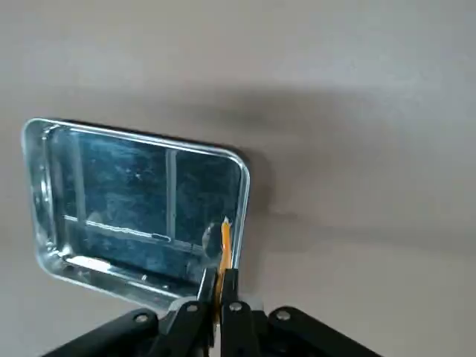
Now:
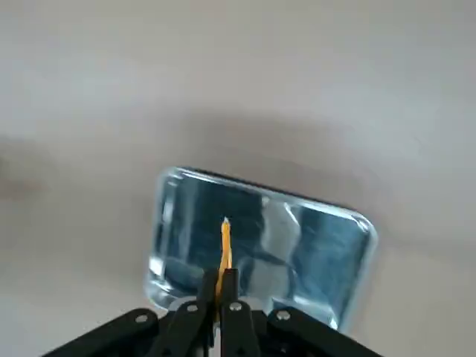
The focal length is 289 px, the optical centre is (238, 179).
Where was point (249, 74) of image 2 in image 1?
out of view
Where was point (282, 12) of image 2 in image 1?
out of view
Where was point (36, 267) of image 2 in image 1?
out of view
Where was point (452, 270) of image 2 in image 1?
[349, 209]
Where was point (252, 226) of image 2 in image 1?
[133, 179]
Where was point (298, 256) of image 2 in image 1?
[185, 209]
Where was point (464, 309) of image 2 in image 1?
[365, 252]
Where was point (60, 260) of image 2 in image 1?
out of view
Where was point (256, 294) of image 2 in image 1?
[152, 255]
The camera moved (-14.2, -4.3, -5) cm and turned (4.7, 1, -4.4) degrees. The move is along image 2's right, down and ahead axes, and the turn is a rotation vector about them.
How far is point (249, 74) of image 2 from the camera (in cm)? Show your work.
In image 1: out of view, so can't triangulate
Depth ≈ 34.1 cm
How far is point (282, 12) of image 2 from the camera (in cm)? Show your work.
In image 1: out of view, so can't triangulate
Depth ≈ 32.0 cm
